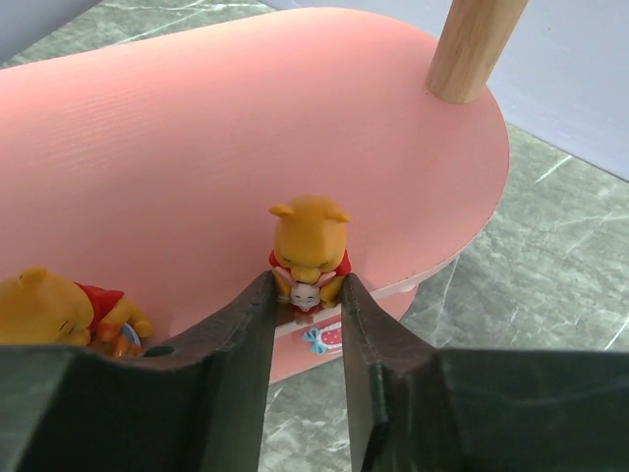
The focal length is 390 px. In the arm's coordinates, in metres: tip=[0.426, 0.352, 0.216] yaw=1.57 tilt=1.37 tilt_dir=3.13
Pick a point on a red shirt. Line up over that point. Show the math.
Red shirt: pixel (343, 265)
Spot straight below the gripper: (308, 281)
Gap right in the picture ≈ 0.013 m
Gap up in the picture ≈ 0.000 m
Picture right, in the arm's axes = (cos(yaw), sin(yaw)) = (cos(1.57), sin(1.57)) = (0.001, 1.000)
Picture up, in the arm's axes = (-sin(yaw), cos(yaw)) = (-1.000, 0.001)
Move = gap right × picture right + gap up × picture up = 0.013 × (0.001, 1.000) + 0.000 × (-1.000, 0.001) = (0.000, 0.013) m
Goal = tip + move = (0.426, 0.352) + (0.000, 0.013) = (0.426, 0.365) m
Length of the move = √(0.000² + 0.013²) = 0.013 m
Lined up before moving (within 0.02 m)? 0.013 < 0.02, so yes
